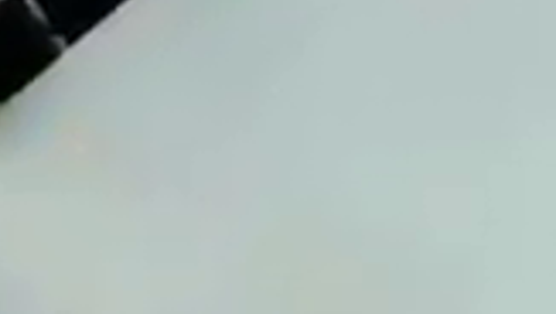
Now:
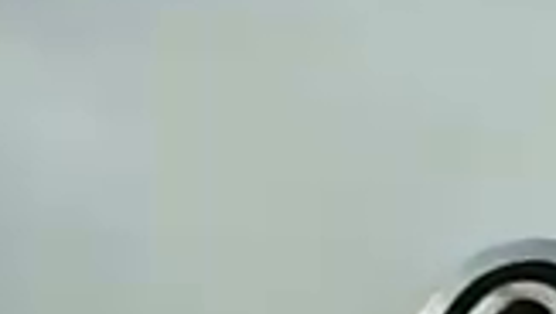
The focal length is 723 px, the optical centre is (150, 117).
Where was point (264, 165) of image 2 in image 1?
[280, 306]
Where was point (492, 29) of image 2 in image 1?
[481, 181]
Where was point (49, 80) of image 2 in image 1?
[89, 224]
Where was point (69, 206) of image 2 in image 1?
out of view
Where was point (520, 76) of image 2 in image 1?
[502, 224]
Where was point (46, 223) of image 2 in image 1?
out of view
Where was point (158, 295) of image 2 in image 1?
out of view
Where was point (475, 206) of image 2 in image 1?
out of view
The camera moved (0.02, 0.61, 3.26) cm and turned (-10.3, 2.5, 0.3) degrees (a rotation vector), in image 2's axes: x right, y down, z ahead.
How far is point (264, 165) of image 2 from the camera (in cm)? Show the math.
Same point in image 1: (280, 306)
Lens distortion: too large to triangulate
Depth ≈ 20.6 cm
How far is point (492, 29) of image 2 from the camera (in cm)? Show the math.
Same point in image 1: (481, 181)
Lens distortion: too large to triangulate
Depth ≈ 19.1 cm
